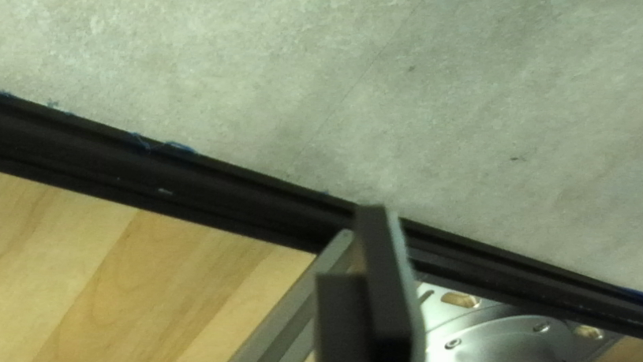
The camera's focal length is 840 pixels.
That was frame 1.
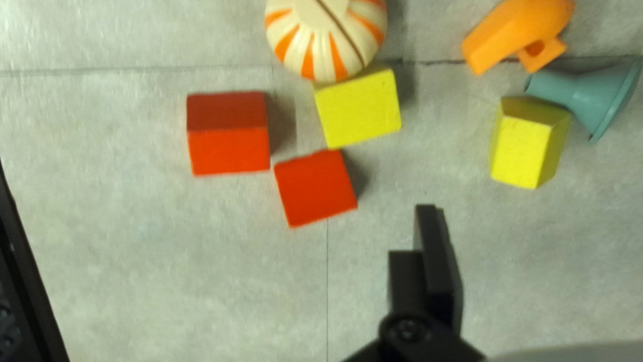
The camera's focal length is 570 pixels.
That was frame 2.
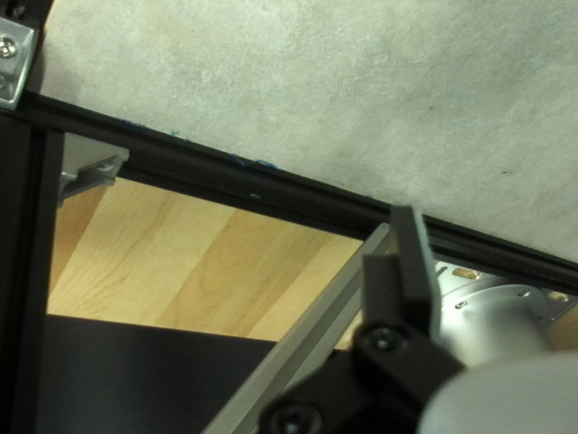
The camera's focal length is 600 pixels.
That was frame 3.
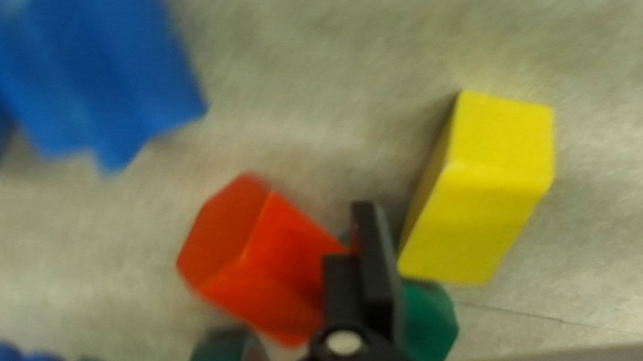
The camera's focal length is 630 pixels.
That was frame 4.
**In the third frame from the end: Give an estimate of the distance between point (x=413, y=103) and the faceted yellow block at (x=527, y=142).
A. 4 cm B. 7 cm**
B

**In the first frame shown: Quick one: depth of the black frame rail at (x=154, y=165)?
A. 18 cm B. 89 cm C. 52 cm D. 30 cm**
D

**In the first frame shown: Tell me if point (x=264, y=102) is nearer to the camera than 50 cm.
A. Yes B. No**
A

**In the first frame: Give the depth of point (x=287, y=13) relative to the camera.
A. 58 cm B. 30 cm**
B

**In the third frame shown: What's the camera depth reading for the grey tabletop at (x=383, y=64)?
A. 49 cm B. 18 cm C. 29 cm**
C

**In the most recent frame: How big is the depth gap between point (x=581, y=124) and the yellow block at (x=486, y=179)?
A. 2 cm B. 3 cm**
B

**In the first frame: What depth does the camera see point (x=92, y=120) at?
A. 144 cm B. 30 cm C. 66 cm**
B

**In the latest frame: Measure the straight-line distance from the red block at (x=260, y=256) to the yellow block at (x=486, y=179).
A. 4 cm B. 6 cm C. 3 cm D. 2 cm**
B

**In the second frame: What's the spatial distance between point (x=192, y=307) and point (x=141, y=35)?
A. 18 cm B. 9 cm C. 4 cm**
A

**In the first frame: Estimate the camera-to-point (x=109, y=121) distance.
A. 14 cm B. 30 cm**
B

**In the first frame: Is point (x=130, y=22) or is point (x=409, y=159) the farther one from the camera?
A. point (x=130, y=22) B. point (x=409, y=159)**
B

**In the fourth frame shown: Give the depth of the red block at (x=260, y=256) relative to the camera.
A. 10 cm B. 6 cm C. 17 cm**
C

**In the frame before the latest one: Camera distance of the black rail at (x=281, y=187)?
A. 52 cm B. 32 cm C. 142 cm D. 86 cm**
B

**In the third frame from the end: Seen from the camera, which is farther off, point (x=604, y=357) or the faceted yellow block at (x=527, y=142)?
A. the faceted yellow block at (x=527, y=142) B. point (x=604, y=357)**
A

